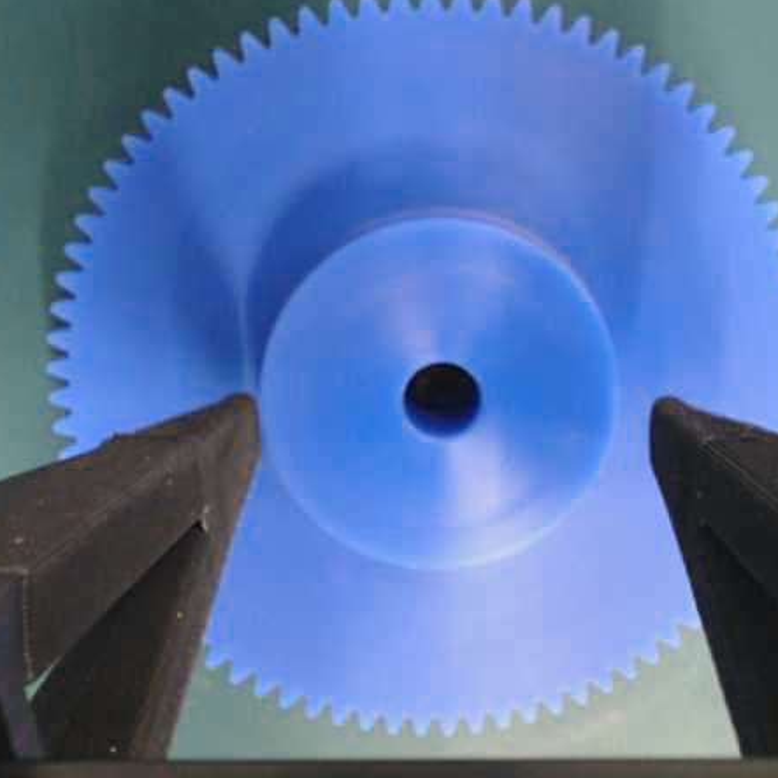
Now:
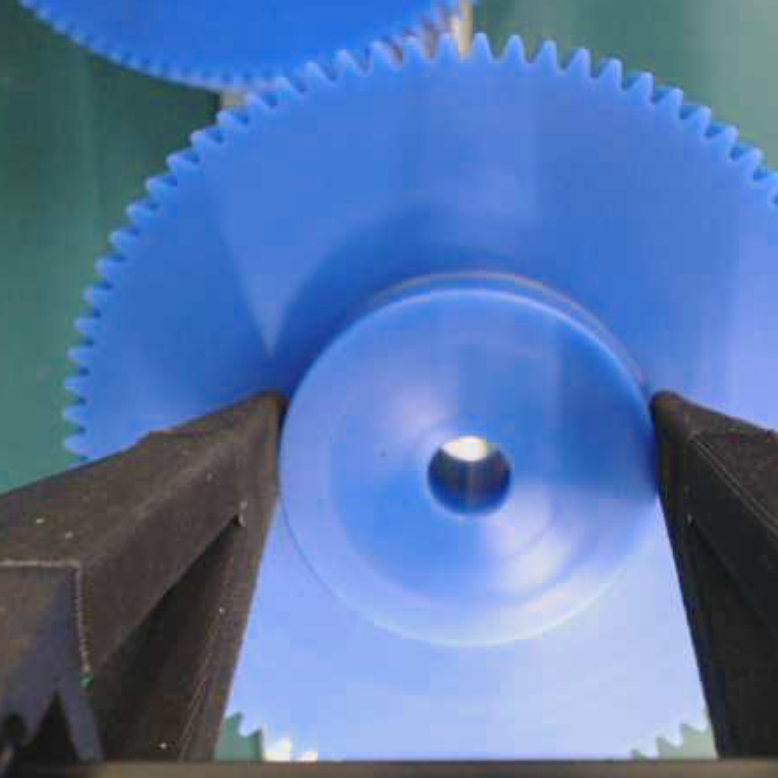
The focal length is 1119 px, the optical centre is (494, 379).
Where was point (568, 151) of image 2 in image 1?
out of view
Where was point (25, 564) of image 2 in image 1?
on the gripper
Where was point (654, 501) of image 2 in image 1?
moved
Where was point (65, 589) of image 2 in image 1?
on the gripper
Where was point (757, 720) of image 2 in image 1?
on the gripper
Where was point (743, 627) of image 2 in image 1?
on the gripper
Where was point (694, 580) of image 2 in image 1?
on the gripper
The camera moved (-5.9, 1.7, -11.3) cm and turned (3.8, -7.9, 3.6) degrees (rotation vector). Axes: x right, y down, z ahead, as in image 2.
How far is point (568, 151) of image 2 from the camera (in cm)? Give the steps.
In image 1: out of view, so can't triangulate
Estimated depth ~ 16.0 cm
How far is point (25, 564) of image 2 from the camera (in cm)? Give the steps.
In image 1: it moves with the camera, so can't triangulate
Estimated depth ~ 9.5 cm
